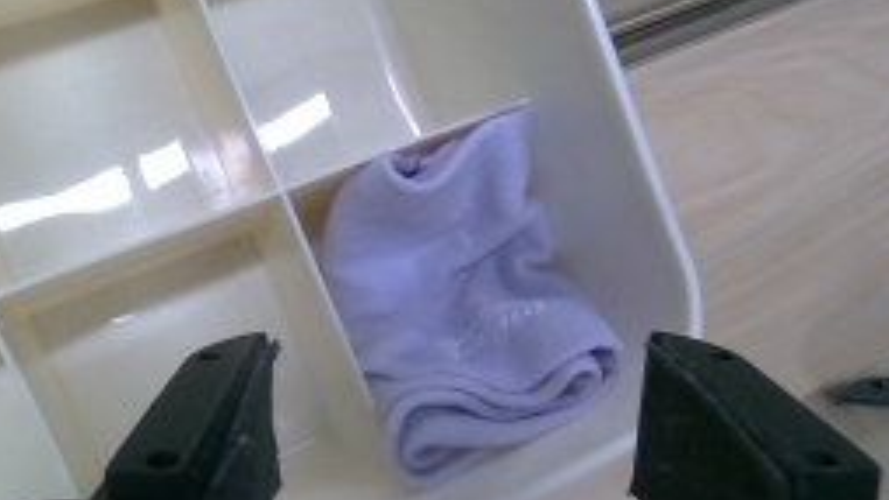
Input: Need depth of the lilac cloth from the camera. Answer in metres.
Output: roughly 0.165 m
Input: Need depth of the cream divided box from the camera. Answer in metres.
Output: roughly 0.175 m
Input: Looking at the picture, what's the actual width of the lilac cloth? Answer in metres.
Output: roughly 0.048 m
